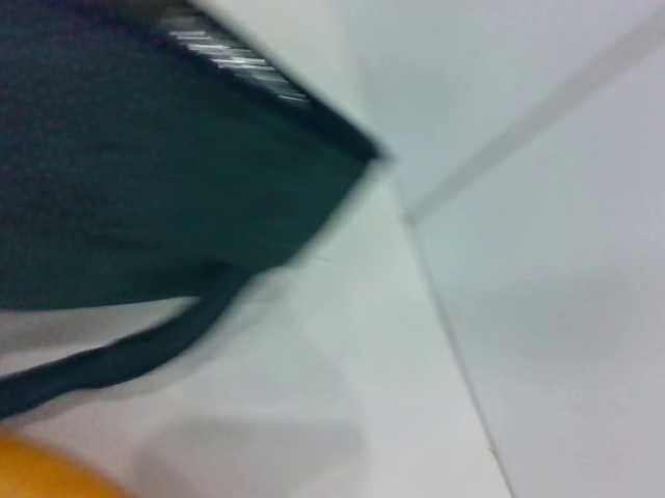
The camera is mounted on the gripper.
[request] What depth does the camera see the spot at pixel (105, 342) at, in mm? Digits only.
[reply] 257
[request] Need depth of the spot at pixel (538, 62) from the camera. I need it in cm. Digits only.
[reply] 32.6
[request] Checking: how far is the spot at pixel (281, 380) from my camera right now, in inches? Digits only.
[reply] 11.6
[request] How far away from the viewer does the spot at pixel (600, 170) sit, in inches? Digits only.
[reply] 11.7
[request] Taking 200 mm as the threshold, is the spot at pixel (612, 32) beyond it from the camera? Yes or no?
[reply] yes
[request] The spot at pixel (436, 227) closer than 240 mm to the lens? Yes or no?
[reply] no
